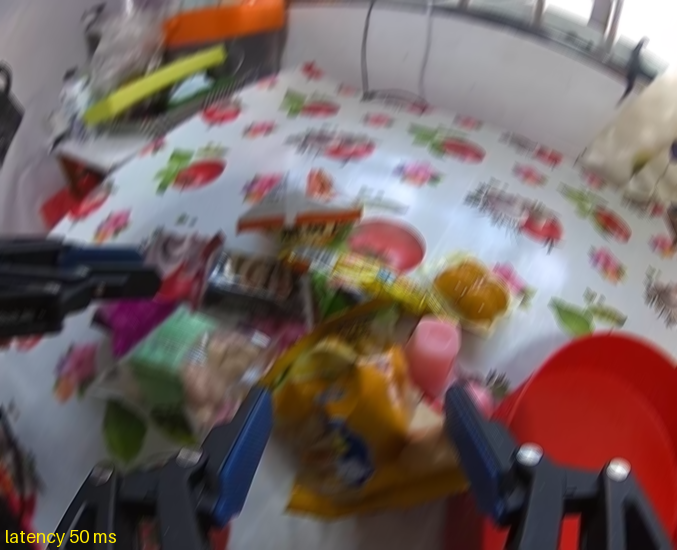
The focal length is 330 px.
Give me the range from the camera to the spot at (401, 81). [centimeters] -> 59 cm.
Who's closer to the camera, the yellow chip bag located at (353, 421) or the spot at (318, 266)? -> The yellow chip bag located at (353, 421).
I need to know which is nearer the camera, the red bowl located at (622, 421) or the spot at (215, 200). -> The red bowl located at (622, 421).
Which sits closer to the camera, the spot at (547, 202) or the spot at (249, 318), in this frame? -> The spot at (249, 318).
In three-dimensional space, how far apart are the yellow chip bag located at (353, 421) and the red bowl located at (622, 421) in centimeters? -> 21 cm.
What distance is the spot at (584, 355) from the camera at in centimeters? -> 16 cm.
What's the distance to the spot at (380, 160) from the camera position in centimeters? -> 37 cm.
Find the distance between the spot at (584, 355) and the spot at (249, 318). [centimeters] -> 23 cm.
